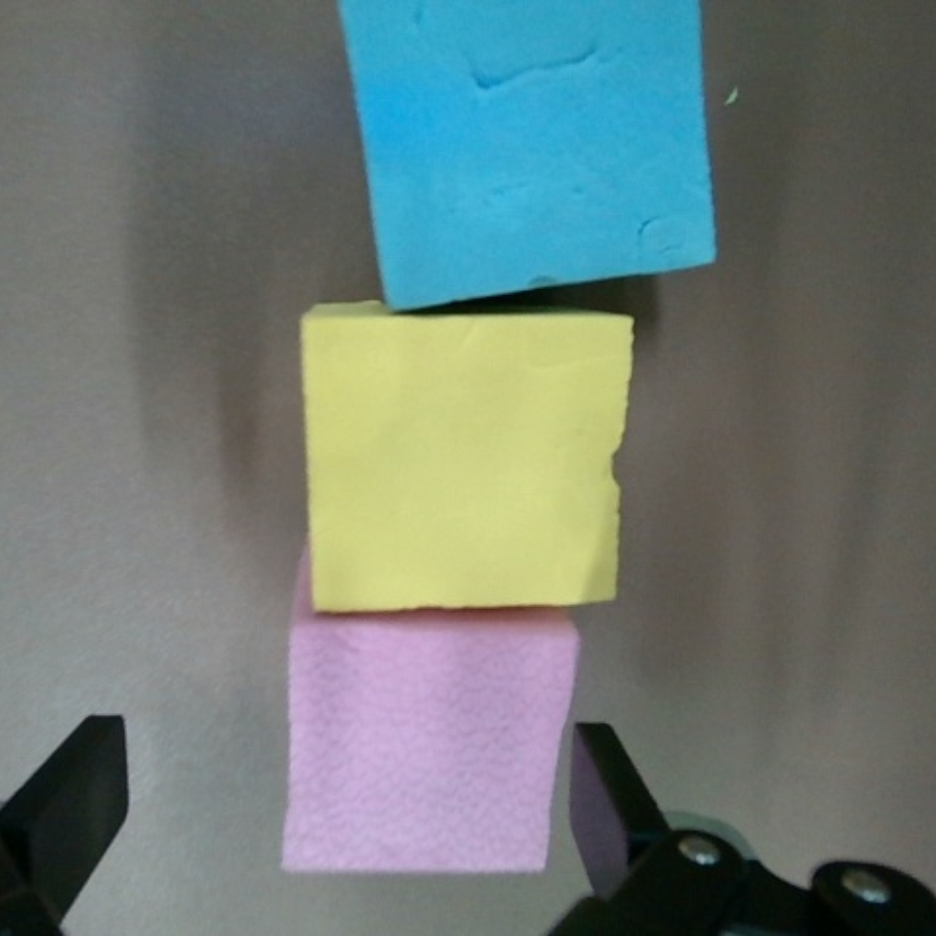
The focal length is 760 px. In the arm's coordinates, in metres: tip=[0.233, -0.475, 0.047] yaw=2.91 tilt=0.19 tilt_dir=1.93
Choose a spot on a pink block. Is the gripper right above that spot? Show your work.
Pink block: at (429, 741)
Spot straight below the gripper: (350, 762)
Offset right in the picture ≈ 0.017 m
Offset up in the picture ≈ 0.006 m
Picture right, in the arm's axes = (cos(yaw), sin(yaw)) = (cos(2.91), sin(2.91)) = (-0.973, 0.230)
Picture up, in the arm's axes = (-sin(yaw), cos(yaw)) = (-0.230, -0.973)
Move = offset right × picture right + offset up × picture up = 0.017 × (-0.973, 0.230) + 0.006 × (-0.230, -0.973) = (-0.018, -0.002) m
Goal = tip + move = (0.233, -0.475) + (-0.018, -0.002) = (0.215, -0.477) m
Length of the move = √((-0.018)² + (-0.002)²) = 0.018 m
Lined up (within 0.02 m)? 0.018 < 0.02, so yes
